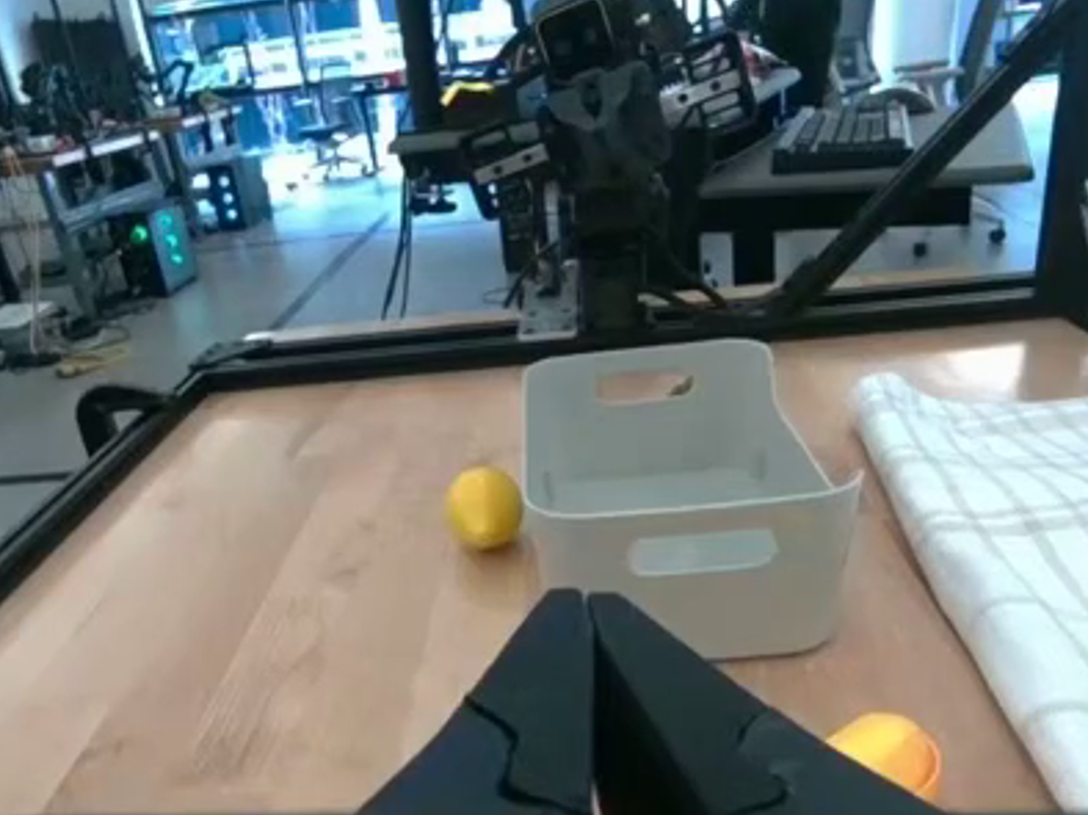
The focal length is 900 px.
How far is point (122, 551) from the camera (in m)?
0.545
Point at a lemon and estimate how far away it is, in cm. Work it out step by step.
Location: (484, 501)
Edges: (483, 468), (483, 548)
Apparent size = 548 − 468 = 80 px
Real size ≈ 4.4 cm
Depth = focal length × real size ÷ apparent size = 900 × 4.4 ÷ 80 = 49.5 cm
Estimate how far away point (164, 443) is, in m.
0.694
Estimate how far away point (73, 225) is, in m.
4.388
